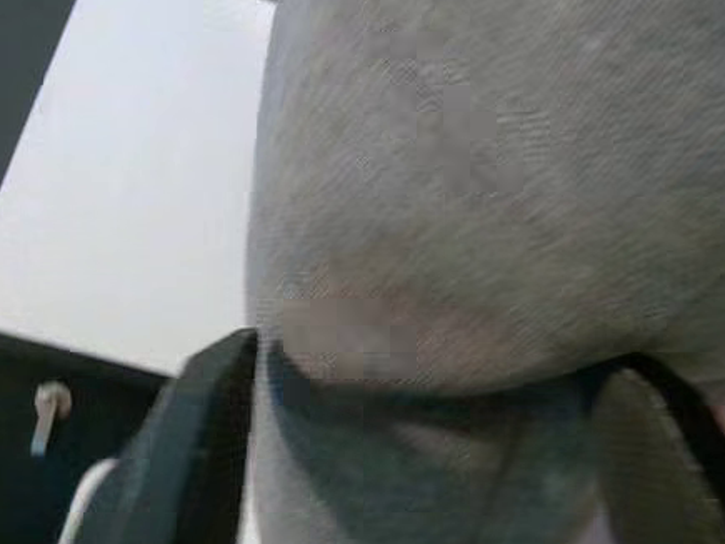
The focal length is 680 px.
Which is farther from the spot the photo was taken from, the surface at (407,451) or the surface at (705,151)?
the surface at (407,451)

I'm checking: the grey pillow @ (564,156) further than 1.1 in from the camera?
yes

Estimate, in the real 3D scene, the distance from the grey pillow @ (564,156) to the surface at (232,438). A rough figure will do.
about 2 in

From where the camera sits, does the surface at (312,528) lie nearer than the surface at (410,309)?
no

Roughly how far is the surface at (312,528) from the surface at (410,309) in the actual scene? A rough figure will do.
about 2 in

